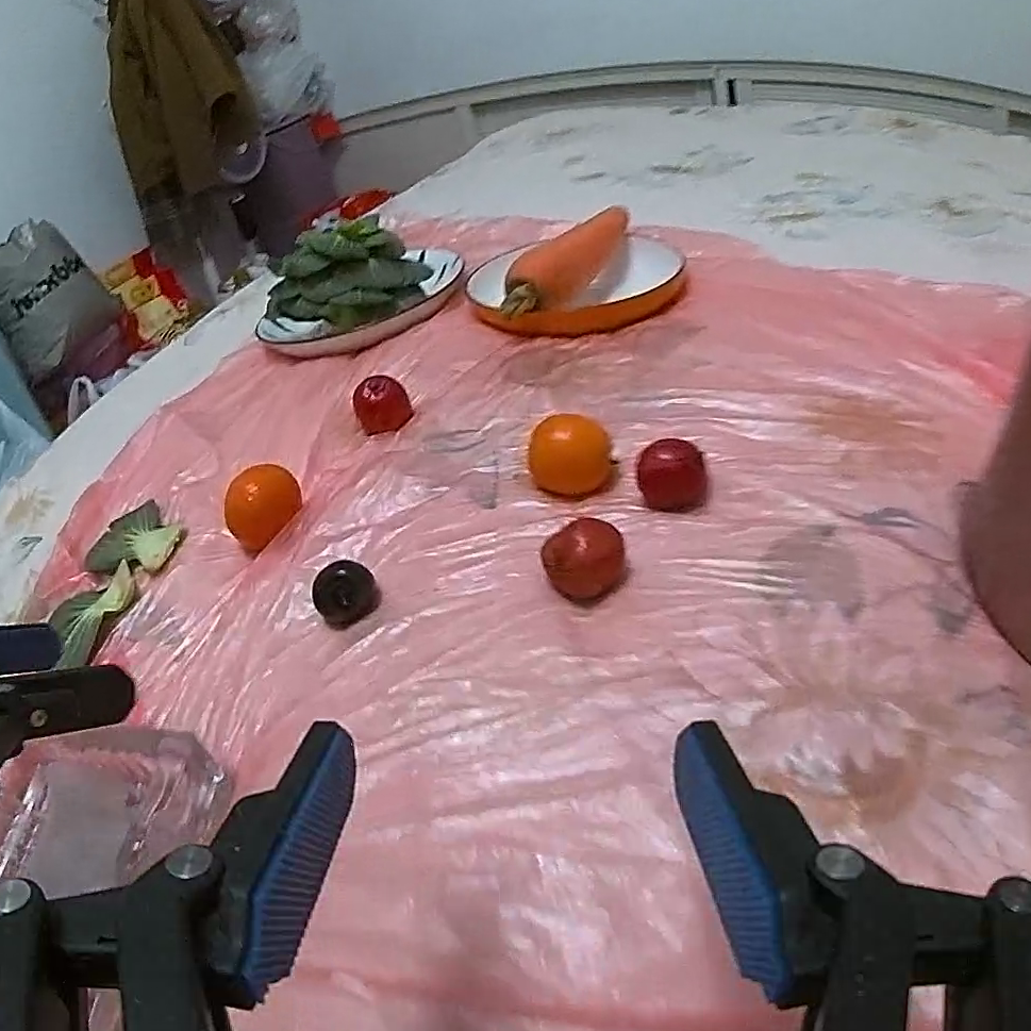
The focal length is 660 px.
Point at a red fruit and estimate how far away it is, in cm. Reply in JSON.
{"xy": [671, 475], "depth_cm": 28.1}
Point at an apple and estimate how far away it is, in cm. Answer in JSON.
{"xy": [382, 406], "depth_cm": 37.1}
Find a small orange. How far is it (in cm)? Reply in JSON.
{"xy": [264, 498], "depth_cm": 32.0}
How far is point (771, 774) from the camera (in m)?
0.188
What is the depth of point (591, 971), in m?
0.152
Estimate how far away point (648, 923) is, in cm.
16.1
